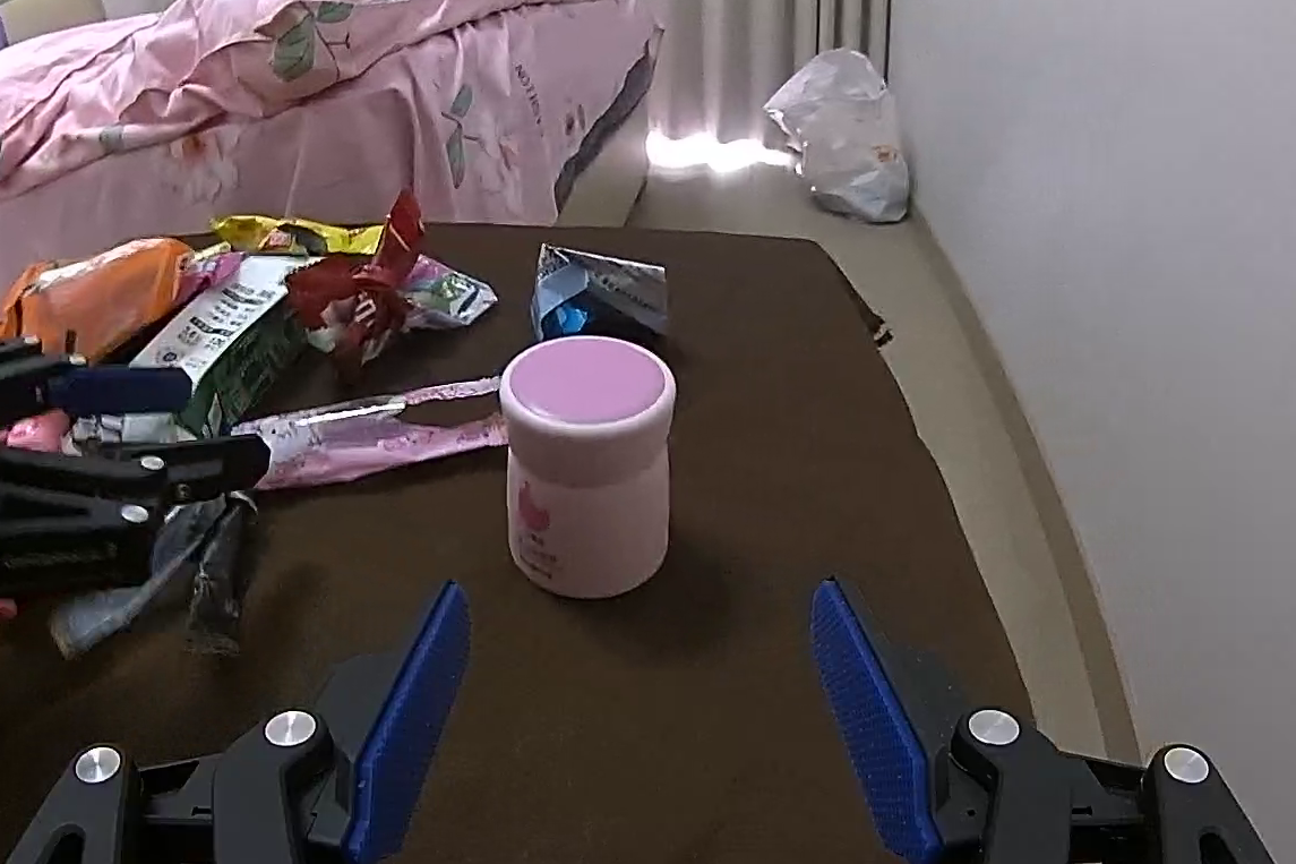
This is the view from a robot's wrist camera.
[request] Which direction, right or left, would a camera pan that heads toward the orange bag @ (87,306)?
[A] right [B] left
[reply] B
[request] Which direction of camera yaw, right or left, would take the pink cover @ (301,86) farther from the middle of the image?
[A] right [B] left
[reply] A
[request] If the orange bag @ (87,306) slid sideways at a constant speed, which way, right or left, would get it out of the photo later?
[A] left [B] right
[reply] B
